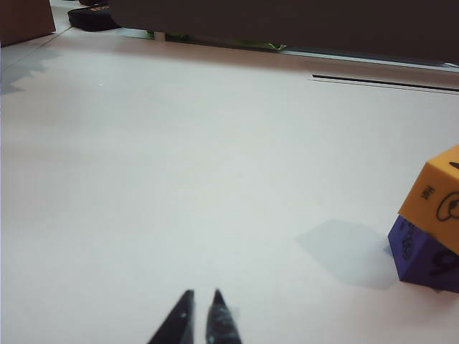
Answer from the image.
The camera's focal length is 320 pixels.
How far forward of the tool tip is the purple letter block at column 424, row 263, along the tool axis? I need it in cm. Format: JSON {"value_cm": 12.1}
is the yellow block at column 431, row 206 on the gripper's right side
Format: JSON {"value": true}
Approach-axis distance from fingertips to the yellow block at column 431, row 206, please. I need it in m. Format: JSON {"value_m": 0.128}
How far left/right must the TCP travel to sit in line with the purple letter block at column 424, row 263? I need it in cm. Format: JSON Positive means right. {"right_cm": 15.2}
